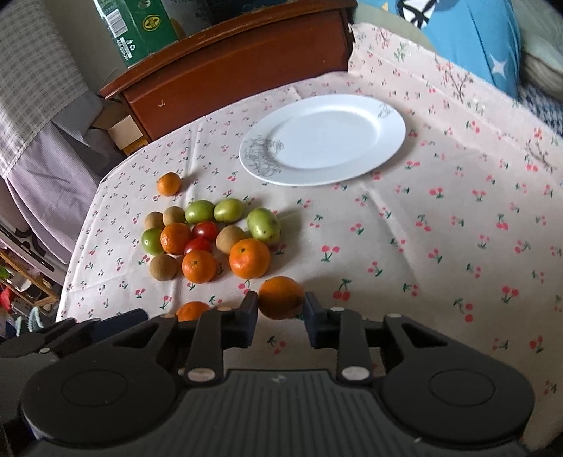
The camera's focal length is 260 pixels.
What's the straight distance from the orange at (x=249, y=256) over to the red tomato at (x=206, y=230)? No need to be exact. 7cm
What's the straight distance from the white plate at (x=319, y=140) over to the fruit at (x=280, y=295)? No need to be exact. 23cm
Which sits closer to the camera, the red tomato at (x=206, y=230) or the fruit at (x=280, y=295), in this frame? The fruit
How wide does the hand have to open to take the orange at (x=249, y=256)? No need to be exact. 3cm
